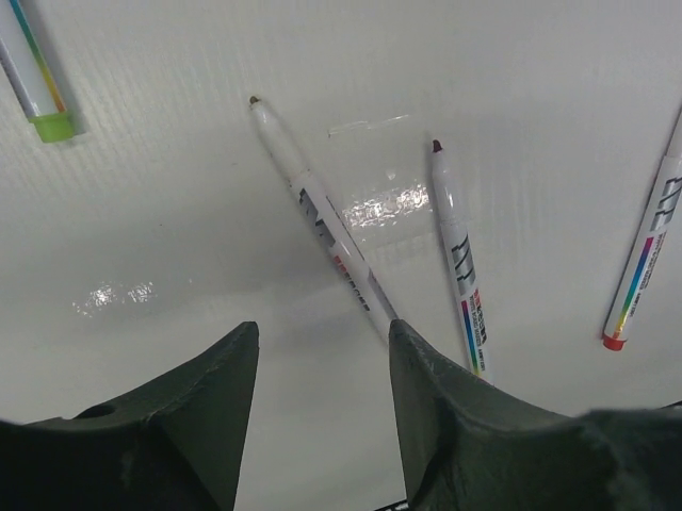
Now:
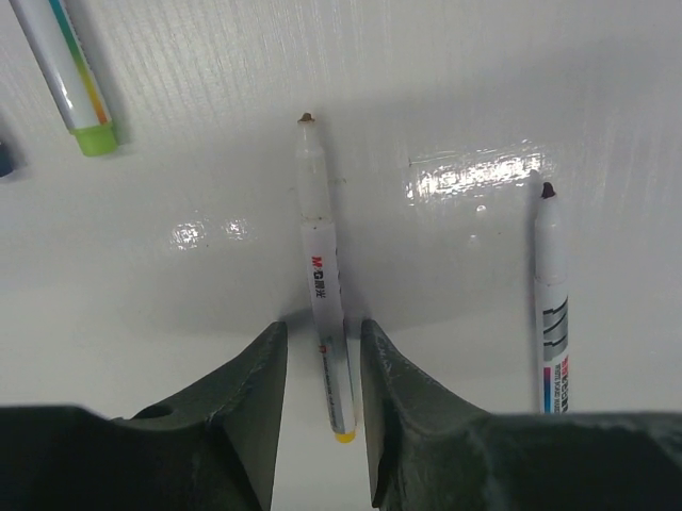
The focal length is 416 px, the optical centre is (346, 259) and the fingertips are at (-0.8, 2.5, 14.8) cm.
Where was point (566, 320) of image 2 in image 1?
[470, 254]
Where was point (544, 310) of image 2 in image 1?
[451, 248]
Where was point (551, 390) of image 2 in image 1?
[470, 321]
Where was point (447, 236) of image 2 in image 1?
[366, 194]
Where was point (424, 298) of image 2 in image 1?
[356, 250]
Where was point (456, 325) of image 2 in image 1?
[386, 272]
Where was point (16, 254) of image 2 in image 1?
out of view
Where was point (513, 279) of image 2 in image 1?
[423, 222]
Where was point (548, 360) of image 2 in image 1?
[463, 293]
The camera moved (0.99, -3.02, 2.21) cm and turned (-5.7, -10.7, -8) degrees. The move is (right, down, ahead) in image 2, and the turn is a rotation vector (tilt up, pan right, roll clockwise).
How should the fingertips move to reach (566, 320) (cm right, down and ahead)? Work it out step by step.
In image 1: (470, 254)
Lens distortion: small
Without the rotation = (470, 254) rotated by (5.7, 10.7, 8) degrees = (564, 235)
Disparity in y = 235 - 320 = -85 px
Pixels from centre = 235 - 259 = -24 px
Depth = (focal length × move down - pixels from centre × move ahead) / disparity = (416 × (-3.02) - (-24) × 2.21) / (-85) = (-1256.32 - (-53.04)) / (-85) = -1203.28 / (-85) = 14.2 cm
Right of the camera = (x - centre x) × depth / focal length = (566 - 346) × 14.2 / 416 = 7.5 cm
Down from the camera = (y - centre y) × depth / focal length = (320 - 259) × 14.2 / 416 = 2.1 cm
Offset = (right, down, depth) - fingertips = (7.5, 2.1, 14.2) - (-0.8, 2.5, 14.8) = (8.3, -0.4, -0.6) cm
Is that point where the fingertips would close? no
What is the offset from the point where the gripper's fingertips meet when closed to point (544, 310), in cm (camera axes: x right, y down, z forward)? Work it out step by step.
In image 1: (451, 248)
Lens distortion: small
Without the rotation = (451, 248) rotated by (5.7, 10.7, 8) degrees = (543, 226)
Disparity in y = 226 - 310 = -84 px
Pixels from centre = 226 - 259 = -33 px
Depth = (focal length × move down - pixels from centre × move ahead) / disparity = (416 × (-3.02) - (-33) × 2.21) / (-84) = (-1256.32 - (-72.93)) / (-84) = -1183.39 / (-84) = 14.1 cm
Right of the camera = (x - centre x) × depth / focal length = (544 - 346) × 14.1 / 416 = 6.7 cm
Down from the camera = (y - centre y) × depth / focal length = (310 - 259) × 14.1 / 416 = 1.7 cm
Offset = (right, down, depth) - fingertips = (6.7, 1.7, 14.1) - (-0.8, 2.5, 14.8) = (7.5, -0.8, -0.7) cm
Is that point where the fingertips would close? no
